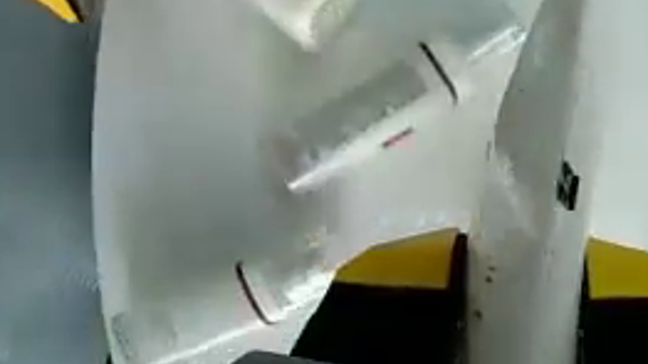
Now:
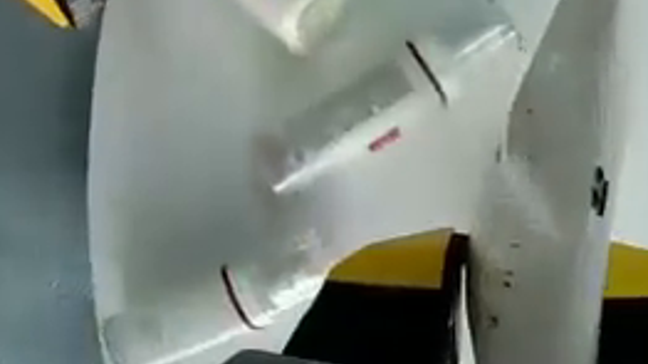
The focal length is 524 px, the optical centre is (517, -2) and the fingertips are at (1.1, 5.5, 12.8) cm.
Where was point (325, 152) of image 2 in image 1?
[339, 151]
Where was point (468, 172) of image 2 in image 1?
[475, 171]
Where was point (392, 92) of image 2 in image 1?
[406, 92]
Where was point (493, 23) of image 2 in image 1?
[505, 24]
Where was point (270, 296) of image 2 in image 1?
[285, 292]
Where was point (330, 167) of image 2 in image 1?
[343, 166]
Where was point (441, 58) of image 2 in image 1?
[454, 58]
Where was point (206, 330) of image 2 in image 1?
[219, 325]
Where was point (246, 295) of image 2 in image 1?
[260, 291]
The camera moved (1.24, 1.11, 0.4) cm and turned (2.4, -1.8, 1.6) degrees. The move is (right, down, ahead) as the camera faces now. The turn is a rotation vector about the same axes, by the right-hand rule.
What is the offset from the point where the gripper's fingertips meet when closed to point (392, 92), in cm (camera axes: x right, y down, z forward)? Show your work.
Match in image 1: (406, 92)
Lens distortion: small
Without the rotation = (406, 92) rotated by (-2.4, 1.8, -1.6) degrees = (425, 117)
Disparity in x = 425 - 392 = 33 px
Pixels from centre = 425 - 517 = -92 px
Depth = (focal length × move right - pixels from centre × move ahead) / disparity = (524 × 1.24 - (-92) × 0.4) / 33 = (649.76 - (-36.8)) / 33 = 686.56 / 33 = 20.8 cm
Right of the camera ≈ -5.1 cm
Down from the camera ≈ 3.9 cm
Offset = (right, down, depth) - fingertips = (-5.1, 3.9, 20.8) - (1.1, 5.5, 12.8) = (-6.2, -1.6, 8.0) cm
If I closed now, would that point be between the fingertips? no
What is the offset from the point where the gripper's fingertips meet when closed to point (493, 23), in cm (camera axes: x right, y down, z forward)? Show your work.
Match in image 1: (505, 24)
Lens distortion: small
Without the rotation = (505, 24) rotated by (-2.4, 1.8, -1.6) degrees = (522, 46)
Disparity in x = 522 - 493 = 29 px
Pixels from centre = 522 - 517 = 5 px
Depth = (focal length × move right - pixels from centre × move ahead) / disparity = (524 × 1.24 - 5 × 0.4) / 29 = (649.76 - 2) / 29 = 647.76 / 29 = 22.3 cm
Right of the camera = (x - centre x) × depth / focal length = (493 - 517) × 22.3 / 524 = -1.0 cm
Down from the camera = (y - centre y) × depth / focal length = (23 - (-2)) × 22.3 / 524 = 1.1 cm
Offset = (right, down, depth) - fingertips = (-1.0, 1.1, 22.3) - (1.1, 5.5, 12.8) = (-2.1, -4.4, 9.5) cm
If I closed now, would that point be between the fingertips? no
